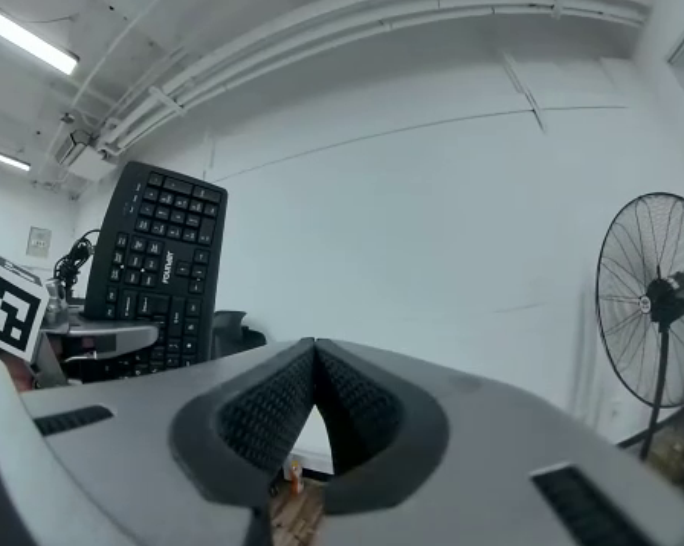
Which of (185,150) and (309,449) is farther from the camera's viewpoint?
(185,150)

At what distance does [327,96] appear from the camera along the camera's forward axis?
118.5 centimetres

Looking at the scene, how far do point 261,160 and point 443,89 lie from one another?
1.19 m

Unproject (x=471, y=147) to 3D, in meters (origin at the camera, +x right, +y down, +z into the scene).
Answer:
(0.673, -0.610, 0.995)

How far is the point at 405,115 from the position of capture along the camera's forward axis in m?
1.07

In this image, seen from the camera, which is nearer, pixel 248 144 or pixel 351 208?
pixel 351 208

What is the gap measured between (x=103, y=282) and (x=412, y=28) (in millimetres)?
2036

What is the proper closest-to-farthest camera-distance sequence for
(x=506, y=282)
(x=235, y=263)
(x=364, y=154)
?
(x=506, y=282) < (x=364, y=154) < (x=235, y=263)

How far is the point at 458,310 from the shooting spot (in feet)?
3.36

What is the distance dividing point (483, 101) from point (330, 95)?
2.985 ft

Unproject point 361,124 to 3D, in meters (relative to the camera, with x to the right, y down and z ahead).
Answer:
(0.126, -0.832, 1.135)

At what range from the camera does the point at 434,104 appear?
103.0 centimetres

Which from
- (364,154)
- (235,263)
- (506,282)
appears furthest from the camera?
(235,263)

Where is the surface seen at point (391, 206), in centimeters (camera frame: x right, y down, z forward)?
(25.0, -32.2, 109.9)

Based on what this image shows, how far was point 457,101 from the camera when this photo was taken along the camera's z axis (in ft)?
3.28

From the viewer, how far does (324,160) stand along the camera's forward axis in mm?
1187

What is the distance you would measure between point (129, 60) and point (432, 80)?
200.1 centimetres

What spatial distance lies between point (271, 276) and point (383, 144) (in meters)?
0.96

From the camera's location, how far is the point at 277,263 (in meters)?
1.25

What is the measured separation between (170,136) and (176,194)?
228.0cm

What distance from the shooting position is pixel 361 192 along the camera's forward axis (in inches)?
44.75

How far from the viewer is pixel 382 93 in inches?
43.30

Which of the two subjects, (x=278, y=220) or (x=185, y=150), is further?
(x=185, y=150)
